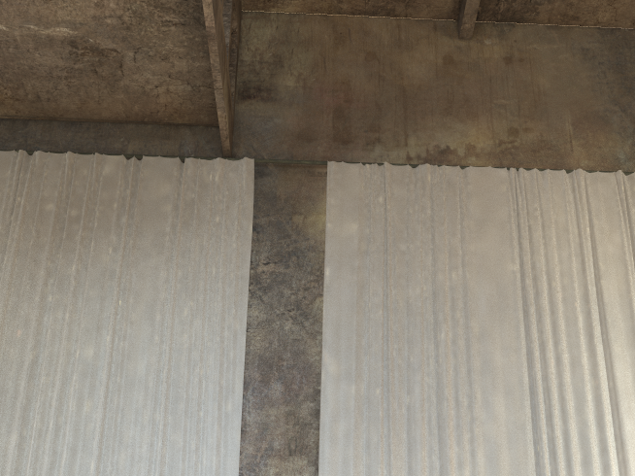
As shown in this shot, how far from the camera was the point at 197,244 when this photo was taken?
1118cm

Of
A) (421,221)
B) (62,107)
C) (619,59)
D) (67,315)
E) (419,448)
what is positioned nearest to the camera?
(419,448)

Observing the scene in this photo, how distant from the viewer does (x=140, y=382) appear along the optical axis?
10091 millimetres

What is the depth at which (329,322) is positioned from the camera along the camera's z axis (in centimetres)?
1058

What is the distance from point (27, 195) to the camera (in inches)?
456

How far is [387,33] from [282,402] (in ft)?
20.3

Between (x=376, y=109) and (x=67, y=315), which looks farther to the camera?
(x=376, y=109)

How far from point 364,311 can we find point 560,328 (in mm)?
2477

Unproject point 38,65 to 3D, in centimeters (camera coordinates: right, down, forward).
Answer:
(-352, -212, 1165)

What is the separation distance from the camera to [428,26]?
13637 millimetres

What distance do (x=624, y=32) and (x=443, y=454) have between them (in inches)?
301

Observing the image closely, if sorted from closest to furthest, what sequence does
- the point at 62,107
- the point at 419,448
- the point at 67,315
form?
1. the point at 419,448
2. the point at 67,315
3. the point at 62,107

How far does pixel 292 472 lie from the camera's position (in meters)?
9.64

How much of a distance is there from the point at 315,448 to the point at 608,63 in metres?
7.56

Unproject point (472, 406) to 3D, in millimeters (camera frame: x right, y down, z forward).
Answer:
(1846, 1984, 9950)

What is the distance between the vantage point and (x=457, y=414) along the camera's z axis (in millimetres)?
9916

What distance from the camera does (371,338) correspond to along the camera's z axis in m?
10.4

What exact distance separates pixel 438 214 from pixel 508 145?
1.75 metres

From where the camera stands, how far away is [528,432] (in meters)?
9.78

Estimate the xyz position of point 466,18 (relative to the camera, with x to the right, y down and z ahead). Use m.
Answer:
(2.20, -3.15, 13.20)

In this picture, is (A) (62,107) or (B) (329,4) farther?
(B) (329,4)

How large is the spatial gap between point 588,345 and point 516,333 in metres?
0.93
